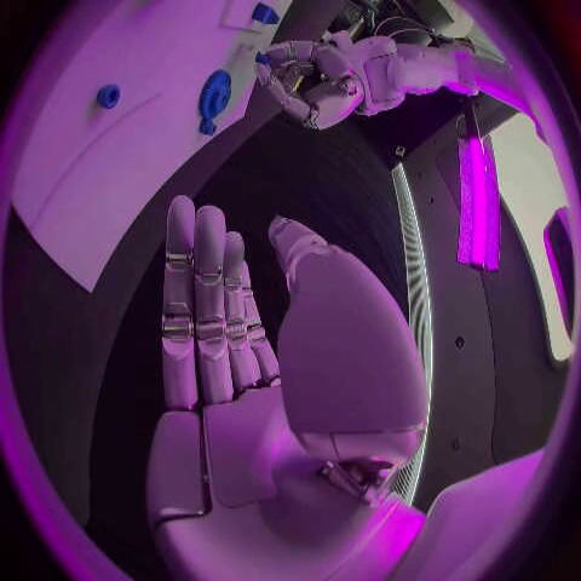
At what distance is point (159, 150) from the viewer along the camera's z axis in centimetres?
12.7

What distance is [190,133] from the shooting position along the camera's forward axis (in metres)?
0.164

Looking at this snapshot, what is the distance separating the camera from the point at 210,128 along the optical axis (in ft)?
0.589

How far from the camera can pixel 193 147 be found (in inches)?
7.48

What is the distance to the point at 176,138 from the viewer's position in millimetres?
143

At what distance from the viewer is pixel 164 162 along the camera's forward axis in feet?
0.483

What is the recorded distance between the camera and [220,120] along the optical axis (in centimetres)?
21.6
